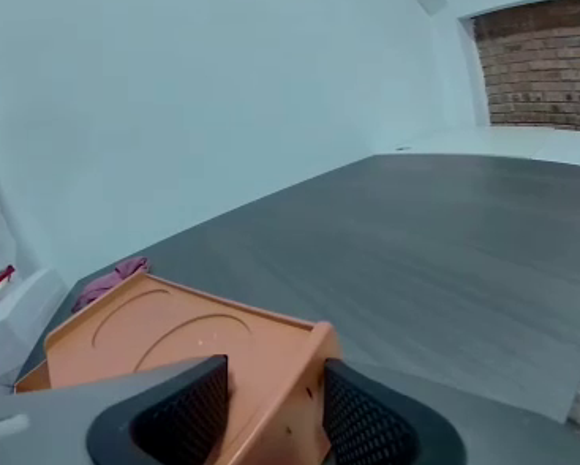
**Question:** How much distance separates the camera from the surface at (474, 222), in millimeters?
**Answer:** 290 mm

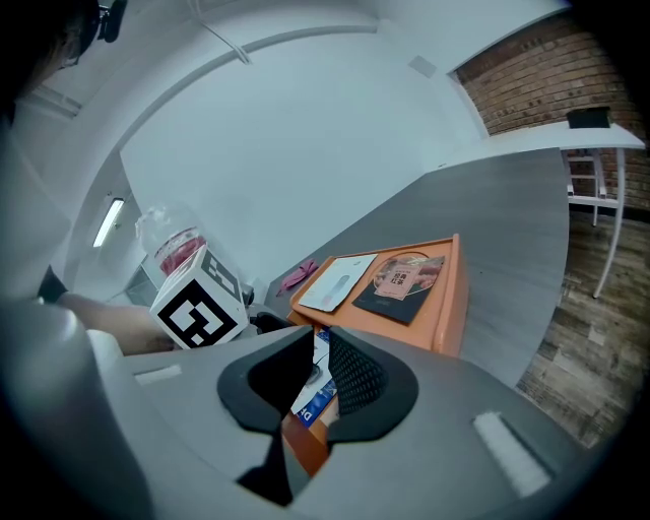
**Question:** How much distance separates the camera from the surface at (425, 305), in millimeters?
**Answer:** 114 mm

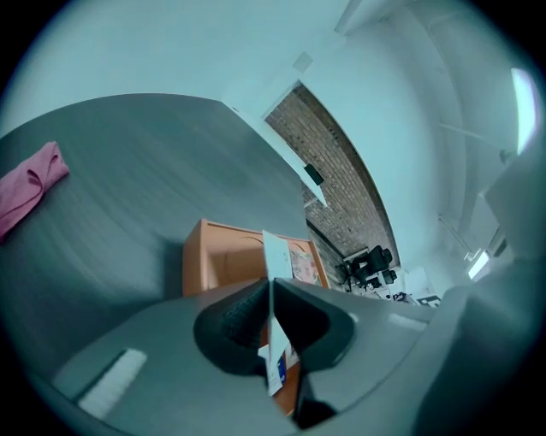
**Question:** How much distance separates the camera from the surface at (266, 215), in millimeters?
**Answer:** 345 mm

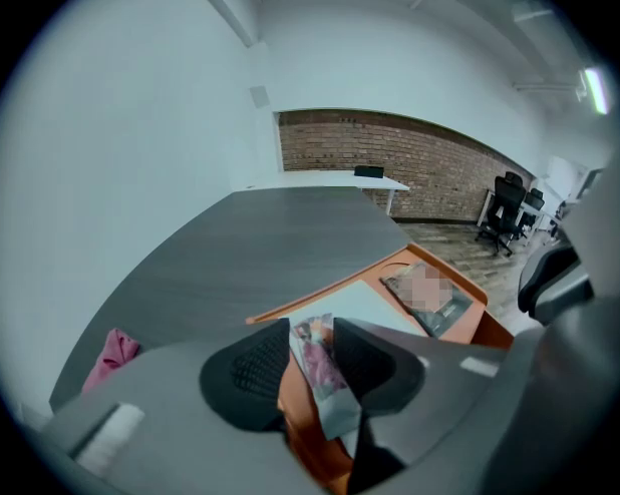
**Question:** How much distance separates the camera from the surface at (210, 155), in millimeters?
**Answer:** 602 mm

